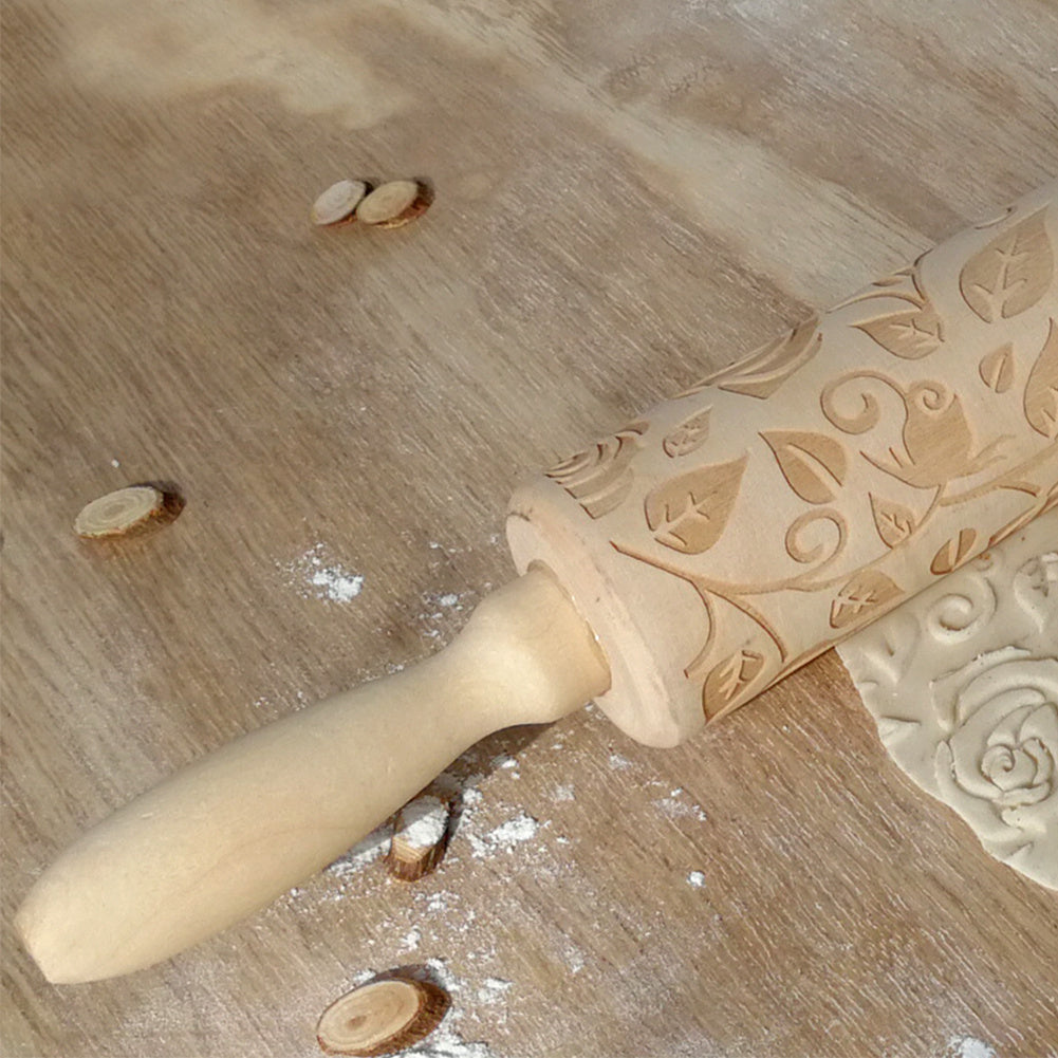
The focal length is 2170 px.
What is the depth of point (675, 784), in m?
0.360
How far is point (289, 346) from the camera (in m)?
0.431
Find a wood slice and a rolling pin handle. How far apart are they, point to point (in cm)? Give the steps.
Wood slice: pixel (124, 512), depth ≈ 40.6 cm
Rolling pin handle: pixel (299, 789), depth ≈ 32.0 cm
Difference across the image ≈ 5.9 cm
Depth difference = 40.6 − 32.0 = 8.6 cm
Straight-line distance = √(difference across the image² + depth difference²) = √(5.9² + 8.6²) = 10.4 cm
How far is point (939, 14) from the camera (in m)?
0.461
